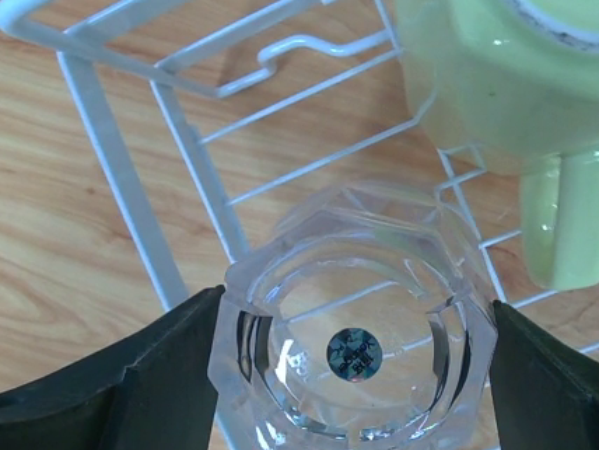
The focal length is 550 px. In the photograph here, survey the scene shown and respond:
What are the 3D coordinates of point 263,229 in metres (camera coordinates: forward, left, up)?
(0.266, 0.016, -0.002)

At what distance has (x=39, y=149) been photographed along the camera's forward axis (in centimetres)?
29.0

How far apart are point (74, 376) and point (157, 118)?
199 mm

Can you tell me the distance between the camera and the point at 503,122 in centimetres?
10.9

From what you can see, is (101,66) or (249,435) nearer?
(249,435)

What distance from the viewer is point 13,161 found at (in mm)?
294

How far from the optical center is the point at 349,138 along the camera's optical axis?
253 millimetres

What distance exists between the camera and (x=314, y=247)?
0.129 m

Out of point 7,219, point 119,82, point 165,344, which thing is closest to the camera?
point 165,344

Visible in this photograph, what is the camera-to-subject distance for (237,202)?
0.267 meters

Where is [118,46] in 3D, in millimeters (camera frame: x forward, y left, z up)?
(274, 86, 85)

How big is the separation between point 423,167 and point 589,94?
0.512ft

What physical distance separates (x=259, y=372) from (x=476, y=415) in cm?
5.3

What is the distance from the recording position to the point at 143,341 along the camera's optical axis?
4.34 inches

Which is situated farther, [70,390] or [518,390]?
[518,390]

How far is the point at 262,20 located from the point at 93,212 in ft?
0.458

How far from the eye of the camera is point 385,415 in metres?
0.127

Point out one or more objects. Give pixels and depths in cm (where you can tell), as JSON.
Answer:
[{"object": "yellow-green mug", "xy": [563, 14], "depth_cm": 8.7}, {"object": "clear glass tumbler", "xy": [353, 351]}]
